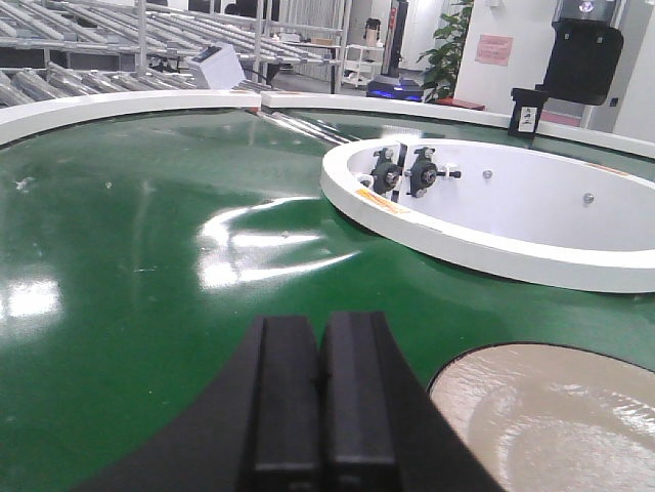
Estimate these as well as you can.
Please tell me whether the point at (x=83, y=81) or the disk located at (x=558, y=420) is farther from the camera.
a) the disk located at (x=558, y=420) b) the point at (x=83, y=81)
b
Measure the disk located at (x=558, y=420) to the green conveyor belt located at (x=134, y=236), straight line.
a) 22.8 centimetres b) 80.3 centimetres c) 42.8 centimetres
c
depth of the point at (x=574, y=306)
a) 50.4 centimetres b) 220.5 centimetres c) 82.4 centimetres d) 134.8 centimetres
a
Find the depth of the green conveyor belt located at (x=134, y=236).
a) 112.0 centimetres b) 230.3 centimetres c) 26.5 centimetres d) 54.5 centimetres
d
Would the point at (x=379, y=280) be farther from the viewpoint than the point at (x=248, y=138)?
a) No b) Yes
a
